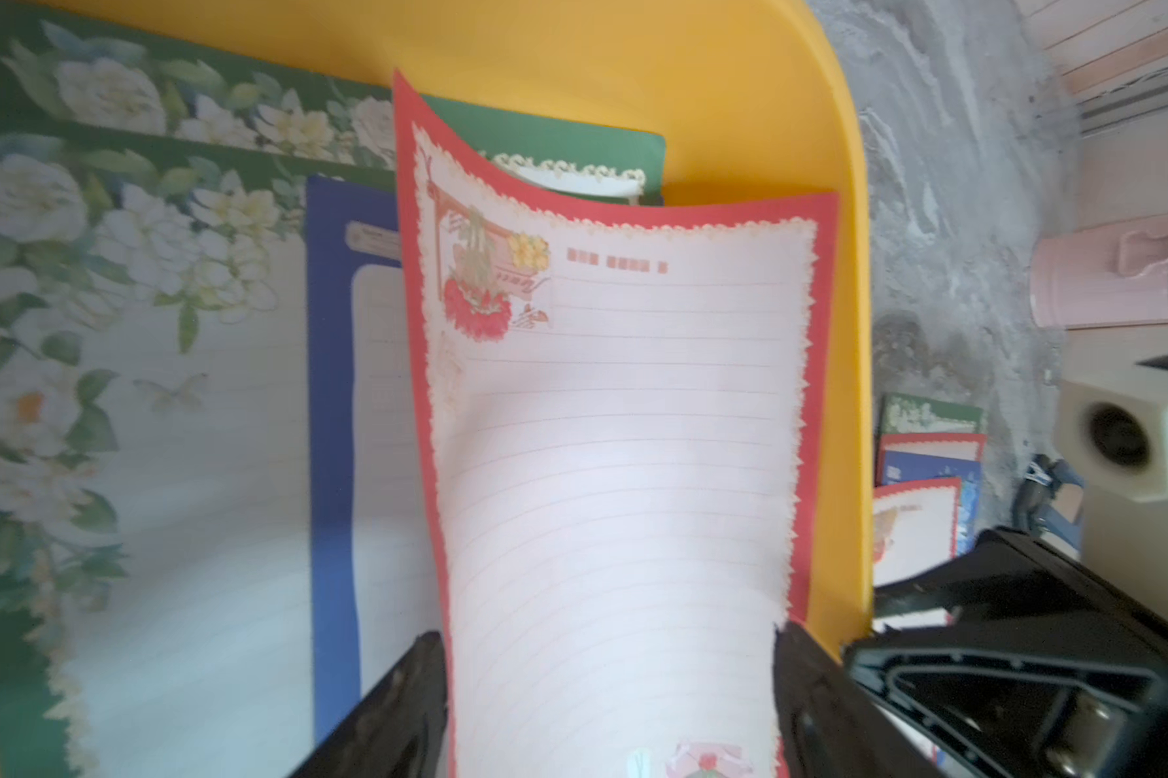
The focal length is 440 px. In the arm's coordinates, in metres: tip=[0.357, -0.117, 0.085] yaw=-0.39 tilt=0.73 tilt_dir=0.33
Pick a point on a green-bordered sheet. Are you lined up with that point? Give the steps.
Green-bordered sheet: pixel (131, 267)
Where the gripper would land if it went straight down: (516, 562)
Error right in the picture ≈ -0.087 m
Error up in the picture ≈ 0.077 m
Picture right, in the arm's axes = (cos(yaw), sin(yaw)) = (cos(-0.39), sin(-0.39)) = (0.925, -0.380)
Picture up, in the arm's axes = (-sin(yaw), cos(yaw)) = (0.380, 0.925)
Move = error right × picture right + error up × picture up = -0.087 × (0.925, -0.380) + 0.077 × (0.380, 0.925) = (-0.051, 0.104) m
Goal = tip + move = (0.357, -0.117) + (-0.051, 0.104) = (0.306, -0.013) m
Distance to move = √((-0.051)² + 0.104²) = 0.116 m
Lined up (within 0.02 m)? 0.116 ≥ 0.02, so no
